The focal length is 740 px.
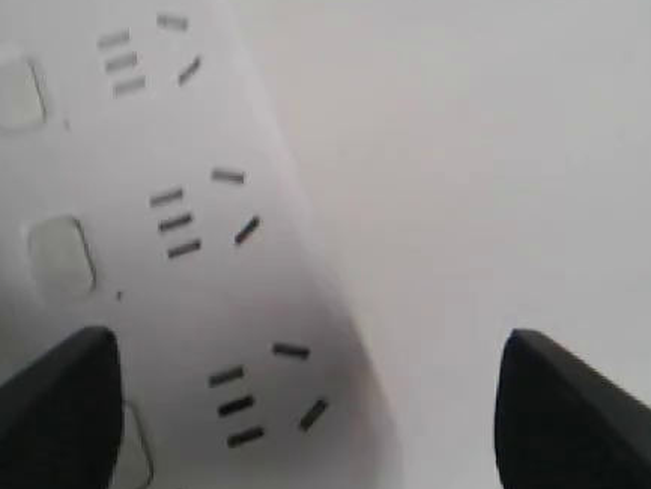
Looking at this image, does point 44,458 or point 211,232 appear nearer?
point 44,458

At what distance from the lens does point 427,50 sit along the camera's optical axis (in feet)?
0.663

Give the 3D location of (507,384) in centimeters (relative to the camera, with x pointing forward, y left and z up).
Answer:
(11.7, -2.8, -2.2)

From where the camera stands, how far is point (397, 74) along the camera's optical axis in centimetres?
20.0

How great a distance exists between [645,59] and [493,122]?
0.046 meters

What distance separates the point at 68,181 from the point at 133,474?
6.4cm

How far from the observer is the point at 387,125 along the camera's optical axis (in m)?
0.197

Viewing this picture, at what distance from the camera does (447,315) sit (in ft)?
0.612

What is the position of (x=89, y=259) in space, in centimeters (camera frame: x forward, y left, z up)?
(15.8, 5.1, -0.3)

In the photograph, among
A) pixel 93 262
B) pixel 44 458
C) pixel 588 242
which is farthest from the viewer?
pixel 588 242

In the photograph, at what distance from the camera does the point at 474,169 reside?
195mm

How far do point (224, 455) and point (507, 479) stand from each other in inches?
2.27

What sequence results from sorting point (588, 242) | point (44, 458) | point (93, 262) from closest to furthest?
point (44, 458), point (93, 262), point (588, 242)

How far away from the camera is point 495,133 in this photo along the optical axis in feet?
0.649

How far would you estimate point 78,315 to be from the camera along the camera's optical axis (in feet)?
0.505

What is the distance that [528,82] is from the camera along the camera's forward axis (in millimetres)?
201

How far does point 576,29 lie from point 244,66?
3.77 inches

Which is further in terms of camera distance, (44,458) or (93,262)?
(93,262)

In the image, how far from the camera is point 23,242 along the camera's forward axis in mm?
158

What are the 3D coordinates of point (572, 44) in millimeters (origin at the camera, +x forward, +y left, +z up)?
(205, -67, 55)

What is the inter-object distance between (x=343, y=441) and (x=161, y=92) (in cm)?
8.7

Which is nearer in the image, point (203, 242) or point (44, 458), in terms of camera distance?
point (44, 458)
